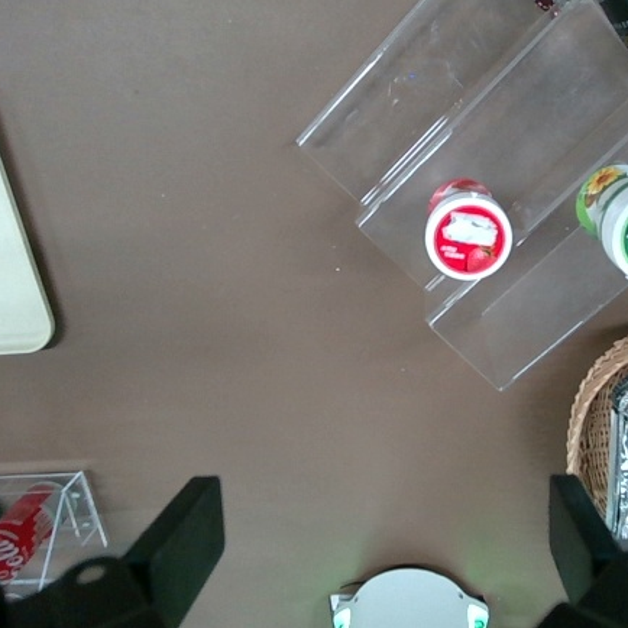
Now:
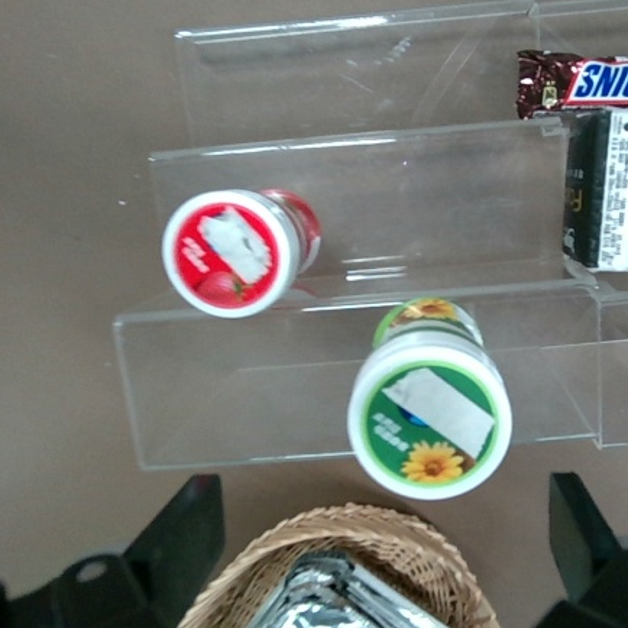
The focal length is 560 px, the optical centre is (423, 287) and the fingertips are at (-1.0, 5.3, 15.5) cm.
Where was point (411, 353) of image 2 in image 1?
out of view
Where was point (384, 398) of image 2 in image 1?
out of view
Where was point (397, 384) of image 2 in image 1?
out of view
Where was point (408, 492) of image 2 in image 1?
out of view
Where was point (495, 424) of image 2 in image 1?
out of view
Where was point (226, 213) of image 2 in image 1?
[452, 217]
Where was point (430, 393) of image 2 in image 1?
out of view
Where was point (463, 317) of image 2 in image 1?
[624, 168]
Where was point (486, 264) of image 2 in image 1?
[602, 124]
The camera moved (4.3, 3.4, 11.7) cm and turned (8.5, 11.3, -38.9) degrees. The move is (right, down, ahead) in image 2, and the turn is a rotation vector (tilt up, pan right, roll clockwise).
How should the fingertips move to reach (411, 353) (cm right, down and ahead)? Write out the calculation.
In image 1: out of view, so can't triangulate
Estimated depth ~ 18.0 cm
Right of the camera = (x - centre x) * depth / focal length = (411 - 423) * 18.0 / 560 = -0.4 cm
Down from the camera = (y - centre y) * depth / focal length = (353 - 287) * 18.0 / 560 = 2.1 cm
From the fingertips = (right, down, depth) - fingertips = (-0.4, 2.1, 18.0) - (-1.0, 5.3, 15.5) = (0.6, -3.2, 2.5) cm
Would closing now pinch that exact spot? no
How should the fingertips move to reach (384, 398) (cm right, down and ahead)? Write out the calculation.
In image 1: out of view, so can't triangulate
Estimated depth ~ 18.1 cm
Right of the camera = (x - centre x) * depth / focal length = (384 - 423) * 18.1 / 560 = -1.3 cm
Down from the camera = (y - centre y) * depth / focal length = (398 - 287) * 18.1 / 560 = 3.6 cm
From the fingertips = (right, down, depth) - fingertips = (-1.3, 3.6, 18.1) - (-1.0, 5.3, 15.5) = (-0.3, -1.7, 2.6) cm
Would closing now pinch that exact spot? no
